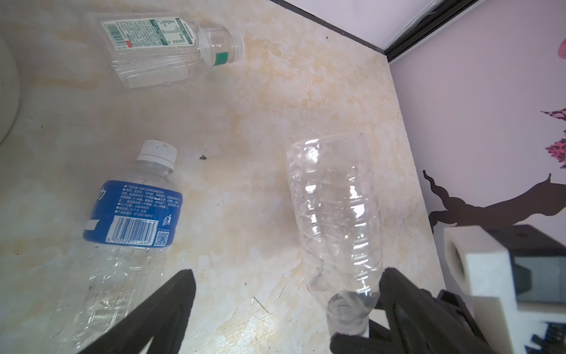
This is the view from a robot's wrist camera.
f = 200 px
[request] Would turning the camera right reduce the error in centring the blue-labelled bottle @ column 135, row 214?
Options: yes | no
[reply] no
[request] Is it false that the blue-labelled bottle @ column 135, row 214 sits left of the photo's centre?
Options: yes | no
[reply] no
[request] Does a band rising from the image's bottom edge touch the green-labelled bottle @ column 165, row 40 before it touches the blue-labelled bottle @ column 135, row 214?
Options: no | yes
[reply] no
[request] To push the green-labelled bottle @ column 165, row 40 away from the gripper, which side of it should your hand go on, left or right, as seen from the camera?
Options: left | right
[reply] right
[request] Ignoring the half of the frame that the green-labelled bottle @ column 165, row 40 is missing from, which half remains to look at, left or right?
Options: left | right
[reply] left
